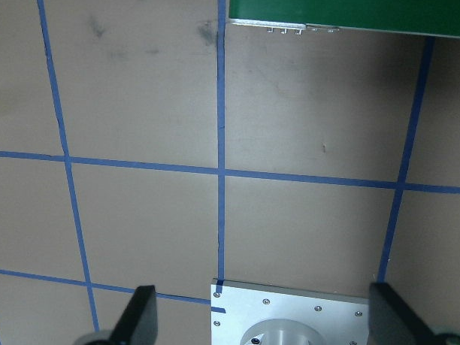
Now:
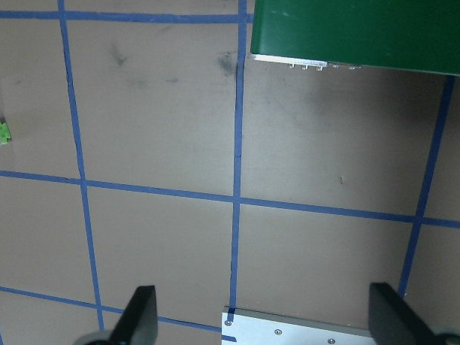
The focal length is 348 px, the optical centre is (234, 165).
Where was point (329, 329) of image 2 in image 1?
[316, 297]
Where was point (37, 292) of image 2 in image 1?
[27, 271]
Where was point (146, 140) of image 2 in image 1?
[129, 113]
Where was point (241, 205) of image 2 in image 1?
[226, 177]
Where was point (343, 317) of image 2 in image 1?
[329, 285]
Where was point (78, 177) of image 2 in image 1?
[62, 154]
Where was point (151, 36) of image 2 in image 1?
[129, 6]
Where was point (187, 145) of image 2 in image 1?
[170, 118]
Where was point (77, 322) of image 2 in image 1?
[68, 301]
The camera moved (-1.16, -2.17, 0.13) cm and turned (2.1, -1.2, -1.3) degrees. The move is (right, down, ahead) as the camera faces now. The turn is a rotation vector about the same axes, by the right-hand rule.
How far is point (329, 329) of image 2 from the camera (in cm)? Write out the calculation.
In image 1: (316, 297)
Lens distortion: small
Without the rotation = (316, 297) rotated by (-2.1, 1.2, 1.3) degrees = (322, 314)
Parallax in y = 314 - 329 = -15 px
Pixels from centre = 314 - 165 = 149 px
Depth = (focal length × move down - pixels from centre × move ahead) / parallax = (348 × (-2.17) - 149 × 0.13) / (-15) = (-755.16 - 19.37) / (-15) = -774.53 / (-15) = 51.6 cm
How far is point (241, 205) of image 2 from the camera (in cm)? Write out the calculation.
In image 1: (226, 177)
Lens distortion: small
Without the rotation = (226, 177) rotated by (-2.1, 1.2, 1.3) degrees = (233, 190)
Parallax in y = 190 - 205 = -15 px
Pixels from centre = 190 - 165 = 25 px
Depth = (focal length × move down - pixels from centre × move ahead) / parallax = (348 × (-2.17) - 25 × 0.13) / (-15) = (-755.16 - 3.25) / (-15) = -758.41 / (-15) = 50.6 cm
